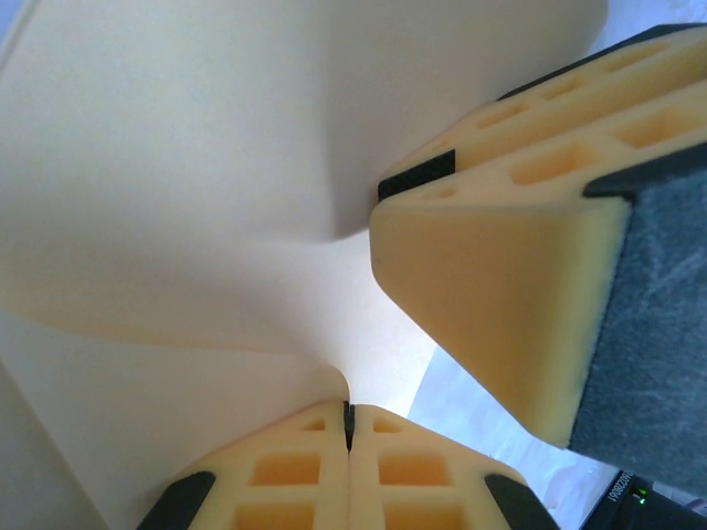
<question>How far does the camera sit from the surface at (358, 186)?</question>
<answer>3.3 inches</answer>
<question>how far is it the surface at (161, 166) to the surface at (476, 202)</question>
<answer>1.7 inches</answer>
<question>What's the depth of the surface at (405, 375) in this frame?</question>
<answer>4.3 inches</answer>
